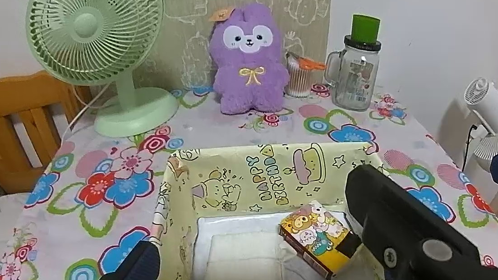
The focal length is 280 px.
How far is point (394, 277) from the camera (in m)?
0.06
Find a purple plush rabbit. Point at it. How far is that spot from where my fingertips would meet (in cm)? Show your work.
Where the fingertips would meet: at (269, 237), depth ≈ 13.1 cm
Purple plush rabbit: at (249, 62), depth ≈ 46.3 cm
Ahead = object depth - fingertip depth = 46.3 - 13.1 = 33.2 cm
Right of the fingertips ≈ -3.6 cm
Down from the fingertips ≈ -21.5 cm
Total distance = √(ahead² + right² + down²) = √(33.2² + (-3.6)² + (-21.5)²) = 39.7 cm
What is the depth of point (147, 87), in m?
0.57
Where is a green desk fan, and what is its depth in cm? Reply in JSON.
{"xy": [96, 31], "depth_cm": 28.4}
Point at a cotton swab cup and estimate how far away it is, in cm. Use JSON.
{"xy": [299, 76], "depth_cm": 53.3}
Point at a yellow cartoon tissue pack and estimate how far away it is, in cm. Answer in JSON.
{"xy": [319, 238], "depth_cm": 25.2}
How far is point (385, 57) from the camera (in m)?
0.62
